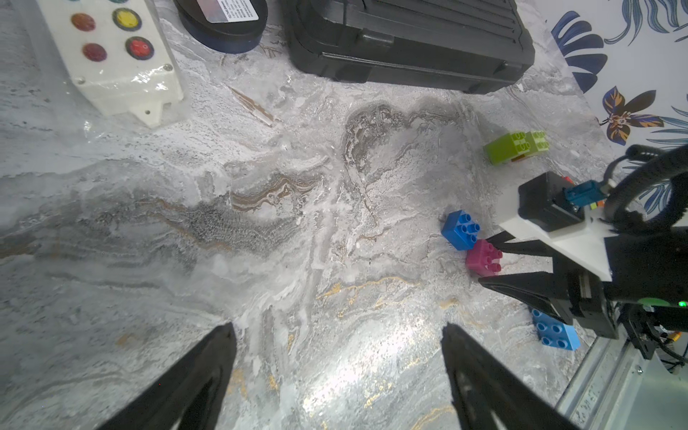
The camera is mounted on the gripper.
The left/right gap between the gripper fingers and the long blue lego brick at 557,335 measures 264 mm right.
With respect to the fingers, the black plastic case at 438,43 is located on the right.
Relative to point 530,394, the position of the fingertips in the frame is higher.
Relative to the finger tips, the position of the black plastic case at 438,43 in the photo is higher.
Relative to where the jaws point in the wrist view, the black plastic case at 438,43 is 114 mm up.
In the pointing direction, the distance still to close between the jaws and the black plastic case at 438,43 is 240 mm.
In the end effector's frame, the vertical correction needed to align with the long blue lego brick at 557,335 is 176 mm down.
